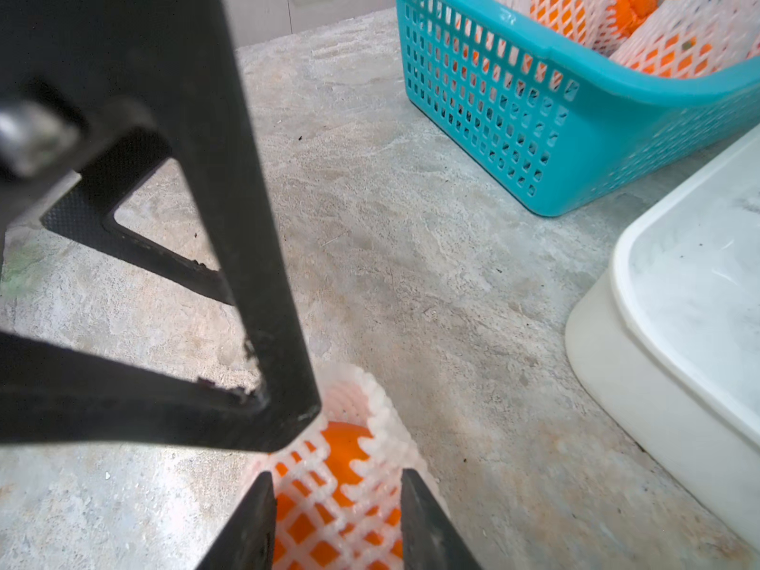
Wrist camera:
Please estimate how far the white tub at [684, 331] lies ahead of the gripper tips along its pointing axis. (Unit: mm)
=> 102
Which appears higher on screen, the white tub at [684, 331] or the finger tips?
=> the white tub at [684, 331]
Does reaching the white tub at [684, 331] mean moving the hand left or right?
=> right
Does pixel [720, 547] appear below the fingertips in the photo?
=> yes
